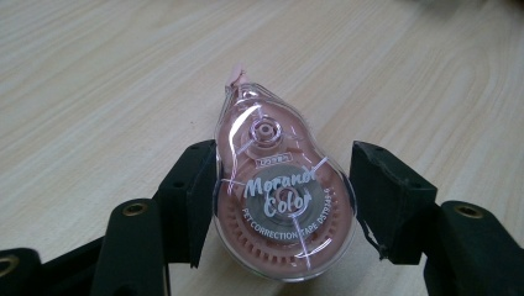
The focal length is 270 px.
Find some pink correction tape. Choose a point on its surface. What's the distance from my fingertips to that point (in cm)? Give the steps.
Where the fingertips would meet: pixel (286, 163), depth ≈ 11.2 cm
Pink correction tape: pixel (286, 211), depth ≈ 7.8 cm
Forward = object depth - fingertip depth = 7.8 - 11.2 = -3.4 cm
Right of the fingertips ≈ -0.3 cm
Down from the fingertips ≈ 1.2 cm
Distance = √(forward² + right² + down²) = √((-3.4)² + (-0.3)² + 1.2²) = 3.6 cm
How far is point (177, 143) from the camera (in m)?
0.140
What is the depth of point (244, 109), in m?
0.097
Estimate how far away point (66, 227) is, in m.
0.116
